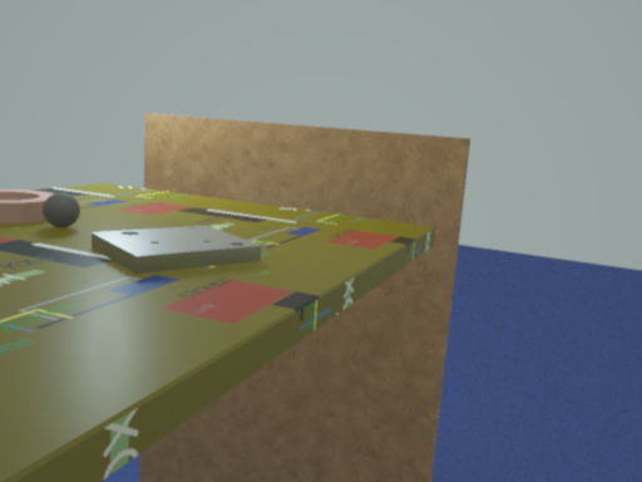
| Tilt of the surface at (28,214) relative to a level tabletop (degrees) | 90 |
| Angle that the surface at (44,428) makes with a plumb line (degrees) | 90 |
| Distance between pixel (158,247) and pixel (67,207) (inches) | 7.3 |
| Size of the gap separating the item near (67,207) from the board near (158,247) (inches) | 3.7 |
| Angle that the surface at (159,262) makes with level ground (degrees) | 90 |
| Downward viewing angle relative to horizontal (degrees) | 11 |
